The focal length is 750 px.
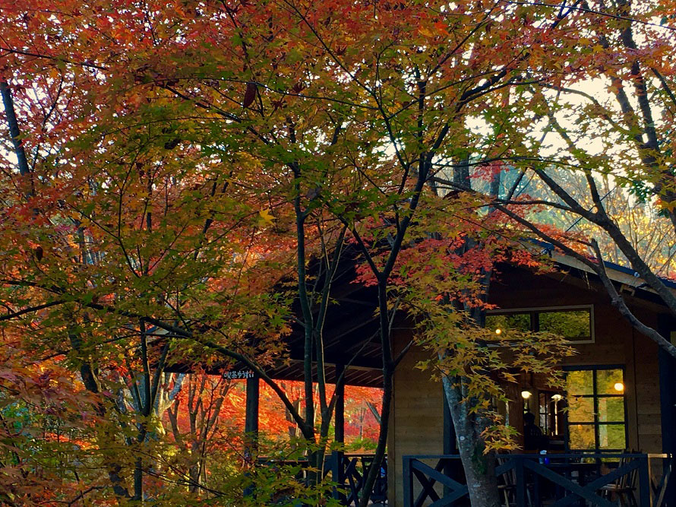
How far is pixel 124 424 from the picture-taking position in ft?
20.4

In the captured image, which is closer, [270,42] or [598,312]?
[270,42]

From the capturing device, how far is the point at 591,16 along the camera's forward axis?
809 centimetres

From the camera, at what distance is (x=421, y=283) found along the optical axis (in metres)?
7.04

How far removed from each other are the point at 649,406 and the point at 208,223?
8.93m

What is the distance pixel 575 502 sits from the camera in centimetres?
1040

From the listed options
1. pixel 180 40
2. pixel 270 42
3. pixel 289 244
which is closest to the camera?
pixel 270 42

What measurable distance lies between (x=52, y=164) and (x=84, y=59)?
3.66ft

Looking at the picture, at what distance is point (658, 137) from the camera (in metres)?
10.8

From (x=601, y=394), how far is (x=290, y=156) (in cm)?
994

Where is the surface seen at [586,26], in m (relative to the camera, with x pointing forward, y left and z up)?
(7.03, -2.33, 2.12)

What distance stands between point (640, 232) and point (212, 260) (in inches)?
862

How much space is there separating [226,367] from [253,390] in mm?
1272

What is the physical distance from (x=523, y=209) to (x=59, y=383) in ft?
24.5

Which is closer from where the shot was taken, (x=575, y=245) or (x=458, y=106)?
(x=458, y=106)

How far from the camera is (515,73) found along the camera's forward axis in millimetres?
5352

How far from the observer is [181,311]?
6.68m

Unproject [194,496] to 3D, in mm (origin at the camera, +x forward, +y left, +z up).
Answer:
(5320, 1017, -1726)

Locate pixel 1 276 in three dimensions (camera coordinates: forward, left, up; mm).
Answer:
(5770, 2594, -175)

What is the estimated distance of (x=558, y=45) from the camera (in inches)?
239

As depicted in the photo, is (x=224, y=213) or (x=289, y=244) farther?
(x=289, y=244)

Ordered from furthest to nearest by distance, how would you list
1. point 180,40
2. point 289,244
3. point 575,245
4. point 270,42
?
1. point 575,245
2. point 289,244
3. point 180,40
4. point 270,42

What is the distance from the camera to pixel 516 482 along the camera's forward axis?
9891 millimetres
